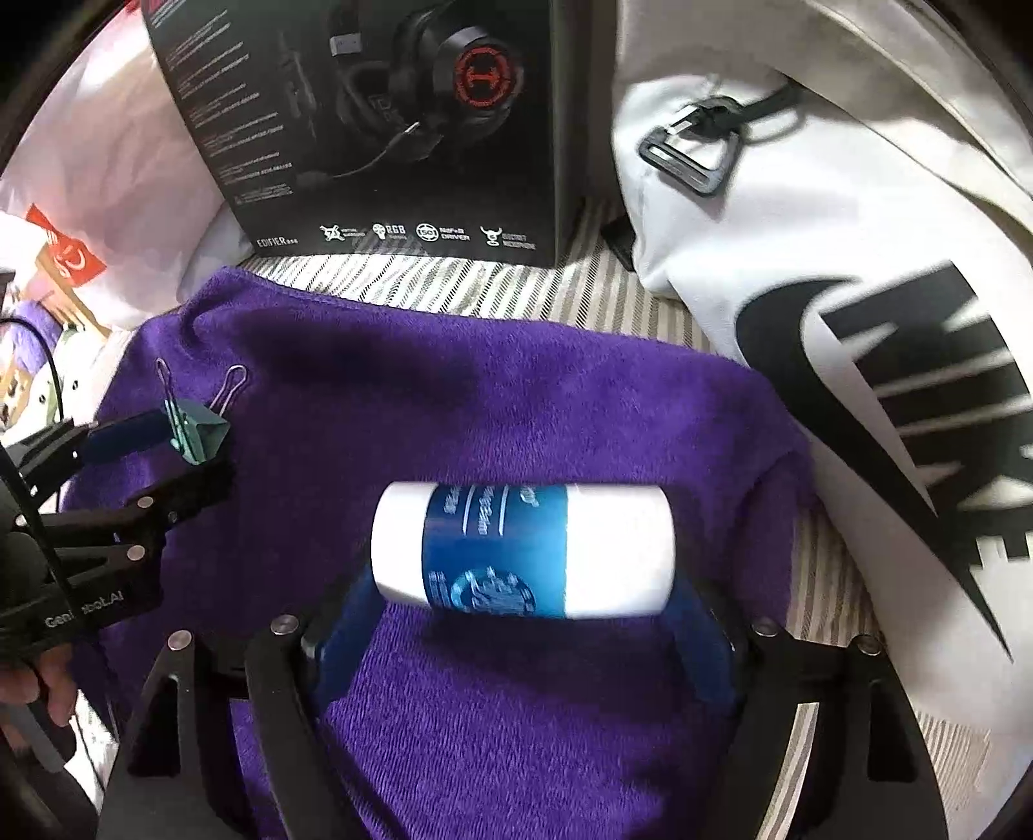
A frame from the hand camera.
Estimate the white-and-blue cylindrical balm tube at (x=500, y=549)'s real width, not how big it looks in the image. Approximately 1.3 inches.
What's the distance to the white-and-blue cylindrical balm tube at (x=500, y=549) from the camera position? 3.6 inches.
